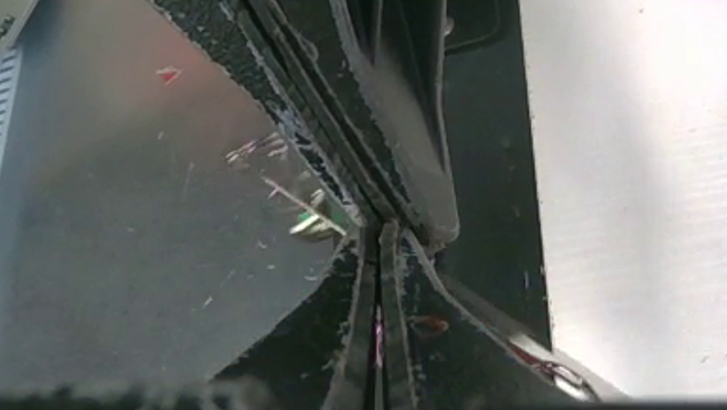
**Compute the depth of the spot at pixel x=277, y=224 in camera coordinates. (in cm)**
Estimated at 51.7 cm.

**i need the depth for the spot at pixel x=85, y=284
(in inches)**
About 23.3 in from the camera.

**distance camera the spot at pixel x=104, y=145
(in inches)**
About 24.7 in.

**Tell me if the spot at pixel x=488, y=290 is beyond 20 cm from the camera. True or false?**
True

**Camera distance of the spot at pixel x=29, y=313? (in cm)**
I'd say 61.4 cm.

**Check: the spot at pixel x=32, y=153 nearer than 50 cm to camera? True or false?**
False

